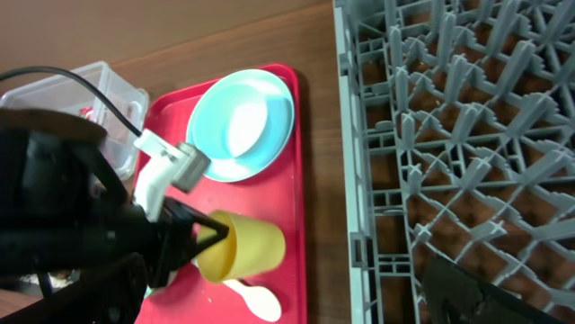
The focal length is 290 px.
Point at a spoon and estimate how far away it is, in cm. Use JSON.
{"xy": [260, 300], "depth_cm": 35.5}
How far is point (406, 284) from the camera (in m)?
0.31
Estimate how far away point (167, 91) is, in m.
0.56
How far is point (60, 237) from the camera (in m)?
0.21
